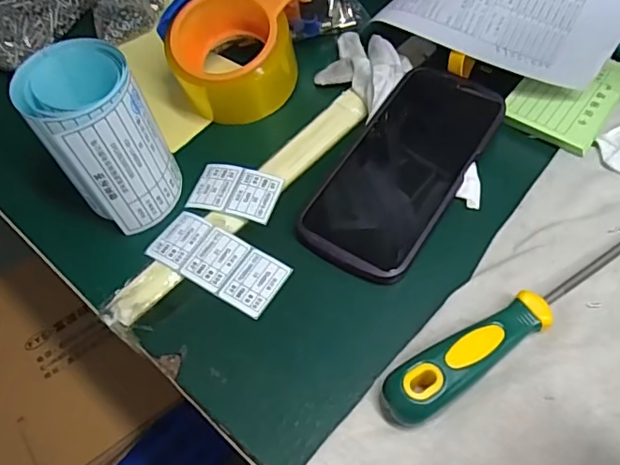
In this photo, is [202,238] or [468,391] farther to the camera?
[202,238]

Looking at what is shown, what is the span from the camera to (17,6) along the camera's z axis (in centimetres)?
48.9

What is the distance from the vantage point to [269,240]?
36.5 centimetres

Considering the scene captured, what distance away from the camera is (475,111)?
386 mm

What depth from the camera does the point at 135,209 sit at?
36.4cm

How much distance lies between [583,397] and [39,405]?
546mm

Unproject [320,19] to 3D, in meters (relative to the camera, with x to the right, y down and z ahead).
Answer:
(0.009, -0.185, 0.471)

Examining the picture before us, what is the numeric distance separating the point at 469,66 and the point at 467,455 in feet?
0.92

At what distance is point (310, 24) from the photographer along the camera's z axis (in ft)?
1.49

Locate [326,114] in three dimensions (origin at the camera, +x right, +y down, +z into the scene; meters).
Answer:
(0.013, -0.092, 0.424)

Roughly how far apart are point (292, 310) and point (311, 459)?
0.09 metres

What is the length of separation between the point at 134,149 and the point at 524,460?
281mm

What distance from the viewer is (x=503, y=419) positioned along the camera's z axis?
11.39 inches

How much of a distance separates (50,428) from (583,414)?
0.53 m

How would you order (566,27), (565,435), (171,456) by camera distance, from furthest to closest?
(171,456) → (566,27) → (565,435)

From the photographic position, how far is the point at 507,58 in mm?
380

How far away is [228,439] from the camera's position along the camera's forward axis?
0.988 ft

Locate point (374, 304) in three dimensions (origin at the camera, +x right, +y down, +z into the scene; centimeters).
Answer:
(4.0, 4.4, 33.5)

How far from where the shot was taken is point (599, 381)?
0.971 ft

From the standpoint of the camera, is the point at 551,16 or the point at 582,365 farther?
the point at 551,16

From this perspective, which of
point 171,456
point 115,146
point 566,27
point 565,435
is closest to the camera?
point 565,435

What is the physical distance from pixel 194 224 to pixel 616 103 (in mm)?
318

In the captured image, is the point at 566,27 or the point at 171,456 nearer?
the point at 566,27
